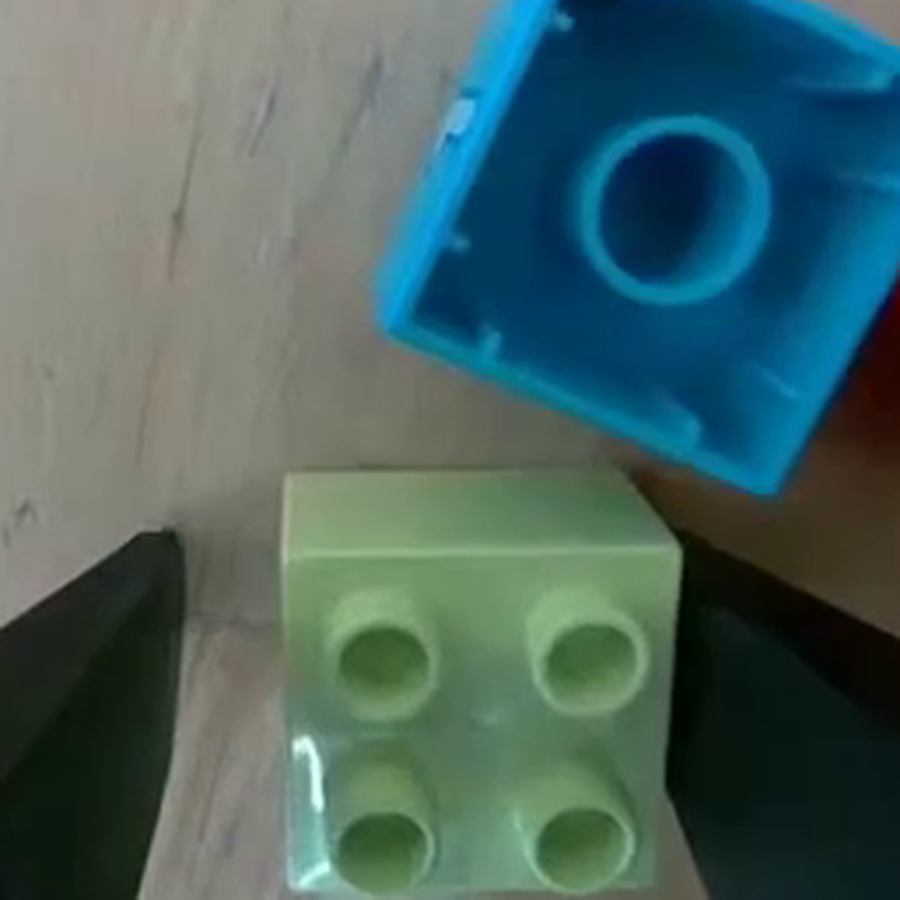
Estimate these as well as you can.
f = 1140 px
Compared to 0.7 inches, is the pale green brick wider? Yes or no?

yes

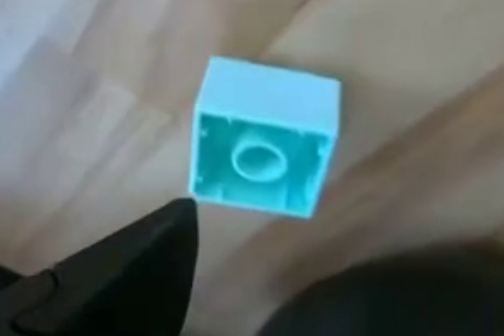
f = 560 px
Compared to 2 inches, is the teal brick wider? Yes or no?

no

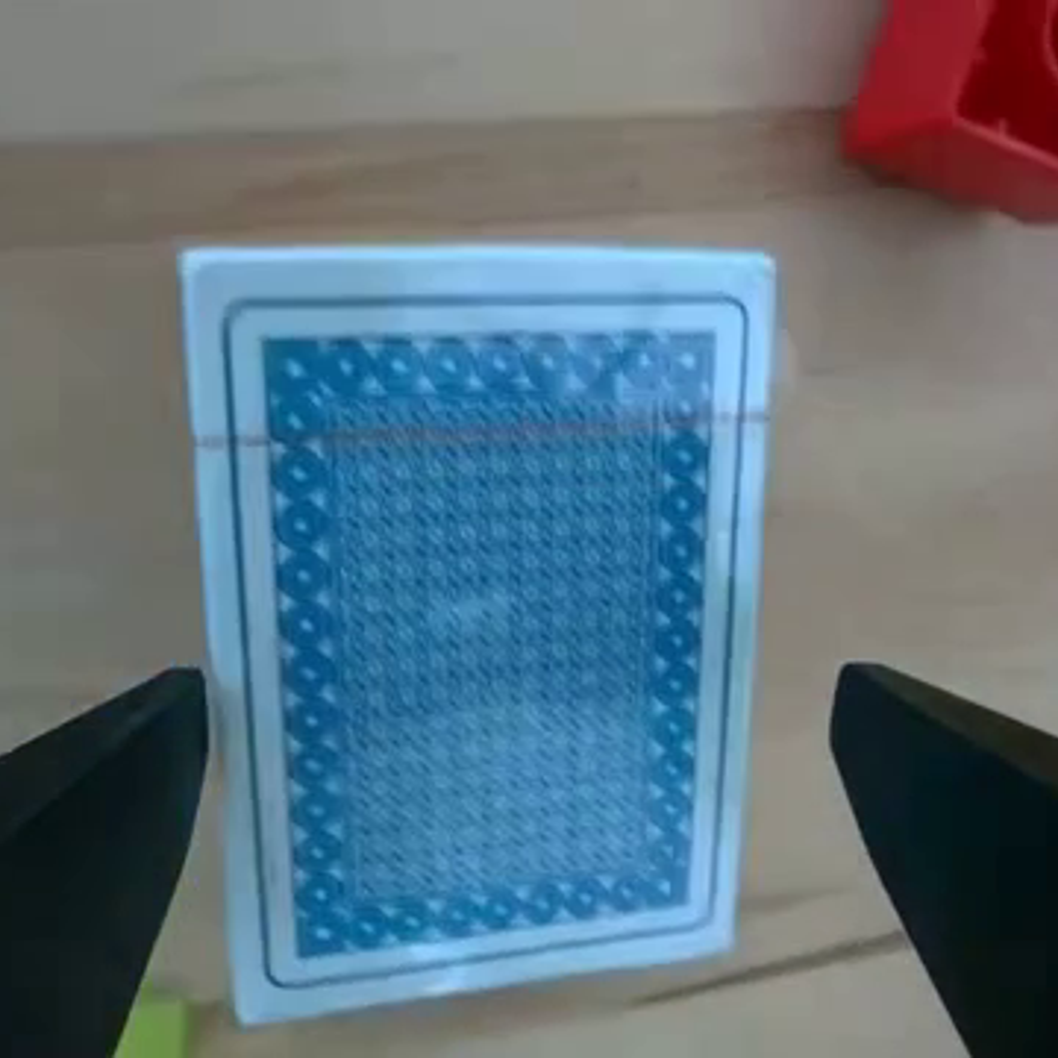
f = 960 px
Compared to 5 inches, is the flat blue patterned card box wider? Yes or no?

no

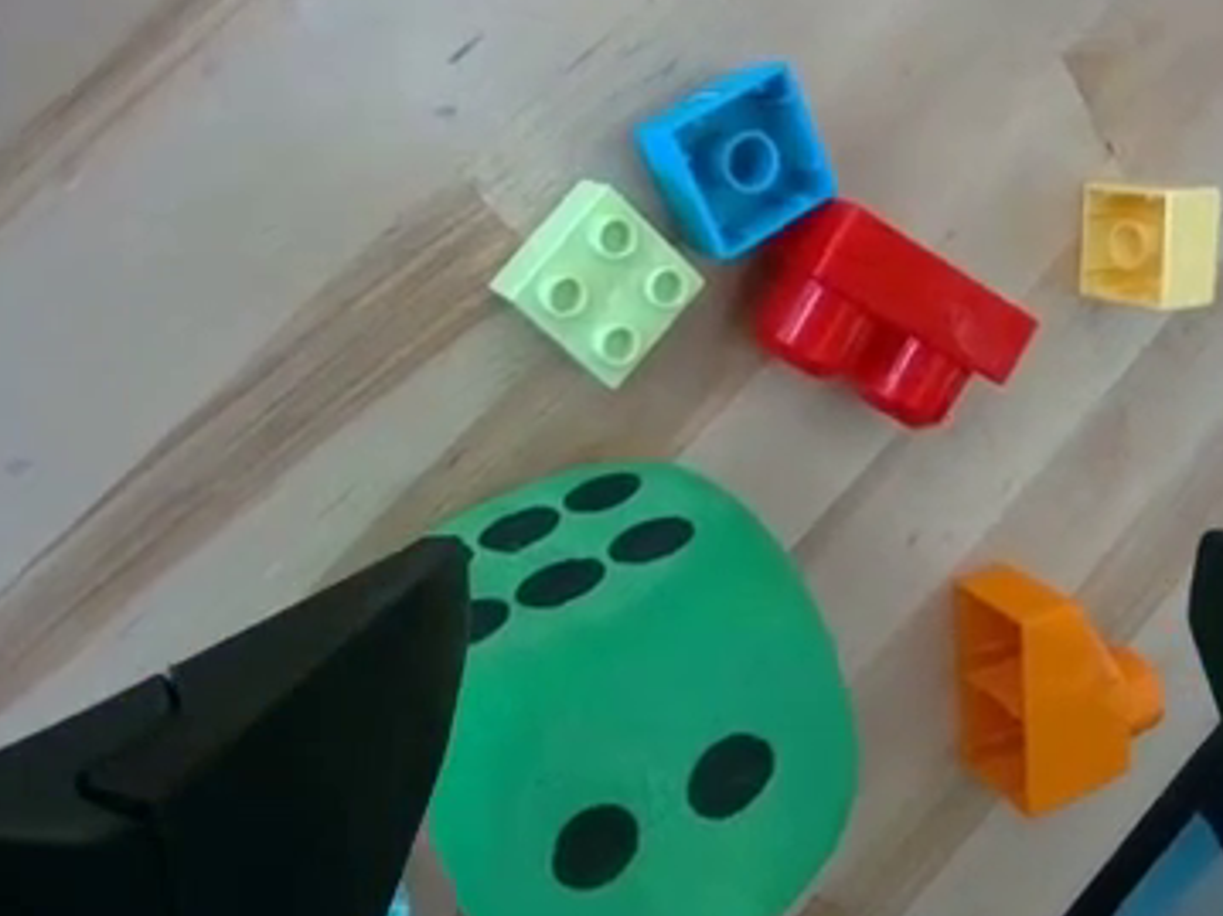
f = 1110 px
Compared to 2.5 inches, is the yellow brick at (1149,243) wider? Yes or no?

no

